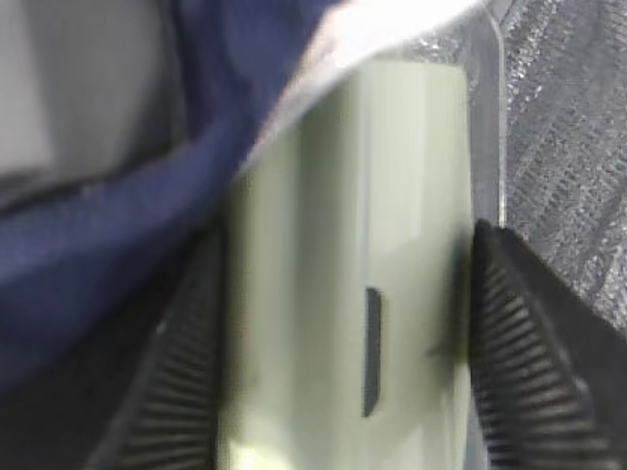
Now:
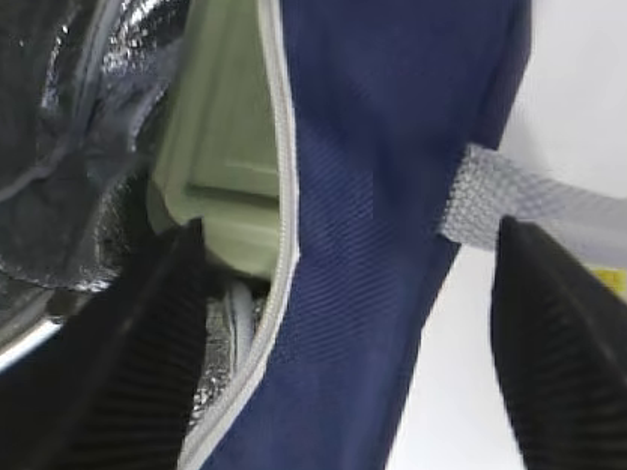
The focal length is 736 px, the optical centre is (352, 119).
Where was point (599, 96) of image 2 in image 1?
out of view
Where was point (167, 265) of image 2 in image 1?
on the gripper
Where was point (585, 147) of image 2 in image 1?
out of view
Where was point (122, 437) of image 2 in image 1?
on the gripper
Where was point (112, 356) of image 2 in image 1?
on the gripper
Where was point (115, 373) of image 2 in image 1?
on the gripper
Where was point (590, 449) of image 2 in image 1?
on the gripper
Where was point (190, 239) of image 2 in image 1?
on the gripper
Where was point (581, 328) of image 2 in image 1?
on the gripper
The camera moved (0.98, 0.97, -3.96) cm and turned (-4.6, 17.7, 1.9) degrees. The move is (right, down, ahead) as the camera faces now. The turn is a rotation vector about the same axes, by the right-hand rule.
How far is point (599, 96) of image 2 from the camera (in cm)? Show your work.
Match in image 1: out of view, so can't triangulate
Depth: about 35.4 cm
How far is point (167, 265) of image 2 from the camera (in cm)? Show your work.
Match in image 1: it moves with the camera, so can't triangulate
Depth: about 10.1 cm
